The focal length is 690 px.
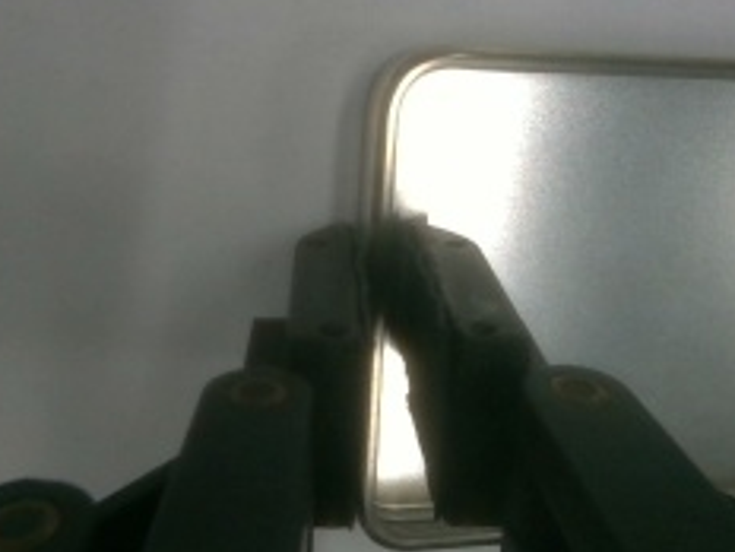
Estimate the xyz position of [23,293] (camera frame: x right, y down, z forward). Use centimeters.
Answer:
(-5.2, 0.3, 10.0)

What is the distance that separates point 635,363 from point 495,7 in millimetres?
60

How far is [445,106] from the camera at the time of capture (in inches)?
4.14

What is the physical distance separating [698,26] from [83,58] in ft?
0.307

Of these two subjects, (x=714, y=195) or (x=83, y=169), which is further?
(x=714, y=195)

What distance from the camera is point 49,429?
0.108 metres

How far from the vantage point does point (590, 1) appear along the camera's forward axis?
0.105m

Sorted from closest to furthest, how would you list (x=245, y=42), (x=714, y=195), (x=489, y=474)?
(x=489, y=474) → (x=245, y=42) → (x=714, y=195)

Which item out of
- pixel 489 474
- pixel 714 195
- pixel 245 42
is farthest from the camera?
pixel 714 195

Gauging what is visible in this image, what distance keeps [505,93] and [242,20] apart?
0.136 ft

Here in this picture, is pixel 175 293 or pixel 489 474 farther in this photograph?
pixel 175 293

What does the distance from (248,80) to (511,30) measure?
4.0cm

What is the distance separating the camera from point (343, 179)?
96 millimetres

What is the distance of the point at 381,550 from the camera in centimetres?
11.6

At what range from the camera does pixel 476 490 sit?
0.076 metres

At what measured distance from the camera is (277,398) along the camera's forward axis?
63mm

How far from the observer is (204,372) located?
11.1cm

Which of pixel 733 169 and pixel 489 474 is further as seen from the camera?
pixel 733 169

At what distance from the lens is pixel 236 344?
110mm

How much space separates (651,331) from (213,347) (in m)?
0.069

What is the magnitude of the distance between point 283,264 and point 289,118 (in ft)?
0.074

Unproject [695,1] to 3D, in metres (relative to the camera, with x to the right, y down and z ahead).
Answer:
(0.051, -0.043, 0.108)

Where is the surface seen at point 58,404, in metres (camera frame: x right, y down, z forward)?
(-0.049, 0.020, 0.107)
